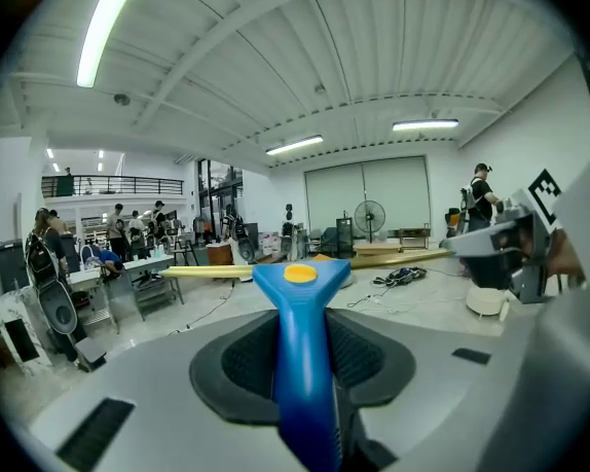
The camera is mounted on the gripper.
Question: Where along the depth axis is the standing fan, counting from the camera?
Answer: 3.63 meters

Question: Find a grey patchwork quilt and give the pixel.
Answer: I'd need a view that shows the grey patchwork quilt, and this one doesn't.

